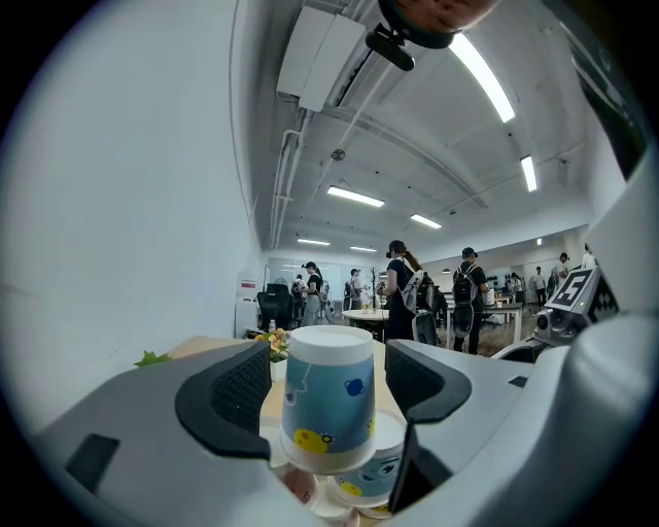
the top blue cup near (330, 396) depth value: 6.3 cm
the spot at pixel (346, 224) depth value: 533.0 cm
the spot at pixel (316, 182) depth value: 350.7 cm
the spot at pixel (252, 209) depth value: 259.5 cm
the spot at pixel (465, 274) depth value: 169.6 cm
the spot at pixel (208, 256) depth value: 95.7 cm
